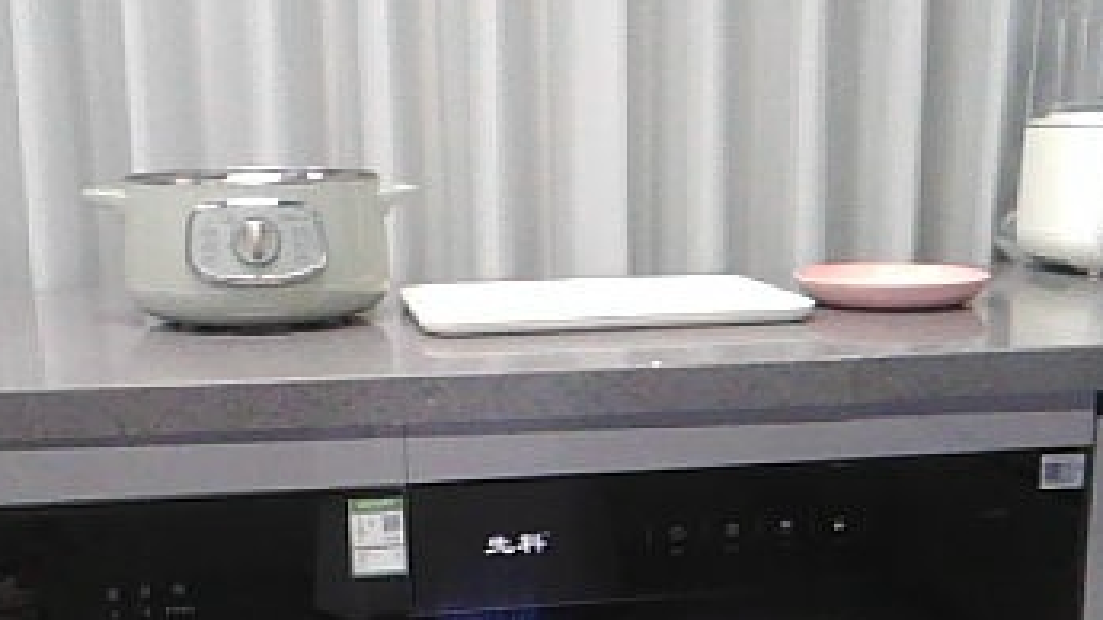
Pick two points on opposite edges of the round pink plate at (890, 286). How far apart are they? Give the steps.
Actual span ~ 17.6 cm
Edge pixels: (800, 286), (983, 286)
Span in pixels = 983 - 800 = 183 px
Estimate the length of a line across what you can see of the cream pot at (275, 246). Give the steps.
Actual span ~ 23.5 cm
Edge pixels: (123, 246), (385, 246)
Span in pixels = 385 - 123 = 262 px
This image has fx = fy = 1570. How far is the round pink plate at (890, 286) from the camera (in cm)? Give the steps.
Depth = focal length * actual span / span in pixels = 1570 * 17.6 / 183 = 151.0 cm
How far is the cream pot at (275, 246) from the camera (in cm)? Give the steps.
Depth = focal length * actual span / span in pixels = 1570 * 23.5 / 262 = 140.8 cm
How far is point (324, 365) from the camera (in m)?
1.25
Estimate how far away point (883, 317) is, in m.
1.47
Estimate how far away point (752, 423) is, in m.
1.29
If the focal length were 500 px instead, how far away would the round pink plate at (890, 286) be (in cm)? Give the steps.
Depth = focal length * actual span / span in pixels = 500 * 17.6 / 183 = 48.1 cm
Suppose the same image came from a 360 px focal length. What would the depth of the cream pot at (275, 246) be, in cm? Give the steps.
Depth = focal length * actual span / span in pixels = 360 * 23.5 / 262 = 32.3 cm
